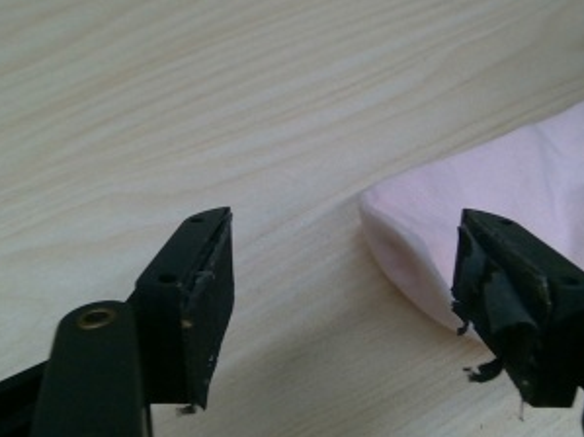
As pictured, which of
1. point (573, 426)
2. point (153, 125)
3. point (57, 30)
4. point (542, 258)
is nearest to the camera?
point (542, 258)

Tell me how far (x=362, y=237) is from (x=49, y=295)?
0.366 feet

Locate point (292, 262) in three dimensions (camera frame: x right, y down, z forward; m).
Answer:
(0.000, 0.016, 0.154)

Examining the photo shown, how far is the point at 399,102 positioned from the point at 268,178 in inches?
2.74

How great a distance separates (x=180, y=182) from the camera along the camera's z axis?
0.549ft

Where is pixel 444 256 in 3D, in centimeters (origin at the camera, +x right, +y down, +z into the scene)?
(5.0, 1.2, 13.6)

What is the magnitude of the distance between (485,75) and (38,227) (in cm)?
20.1

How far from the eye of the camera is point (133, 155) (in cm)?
17.2

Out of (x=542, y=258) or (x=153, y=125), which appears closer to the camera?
(x=542, y=258)

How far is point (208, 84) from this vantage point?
0.189 m

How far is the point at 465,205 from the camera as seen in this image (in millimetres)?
157

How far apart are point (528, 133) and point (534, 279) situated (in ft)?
0.412

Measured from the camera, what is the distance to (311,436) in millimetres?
131

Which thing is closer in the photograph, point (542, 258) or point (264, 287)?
point (542, 258)

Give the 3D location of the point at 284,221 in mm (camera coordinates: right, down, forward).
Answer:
(-3, 1, 161)

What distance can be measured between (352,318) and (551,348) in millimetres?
81

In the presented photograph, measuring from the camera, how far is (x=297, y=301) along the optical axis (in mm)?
148

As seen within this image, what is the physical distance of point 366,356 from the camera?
0.462ft

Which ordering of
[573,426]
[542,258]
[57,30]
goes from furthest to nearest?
[57,30], [573,426], [542,258]

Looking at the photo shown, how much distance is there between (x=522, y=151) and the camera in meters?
0.169

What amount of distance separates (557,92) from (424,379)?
148 millimetres

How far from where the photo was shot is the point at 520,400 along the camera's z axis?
5.32 inches
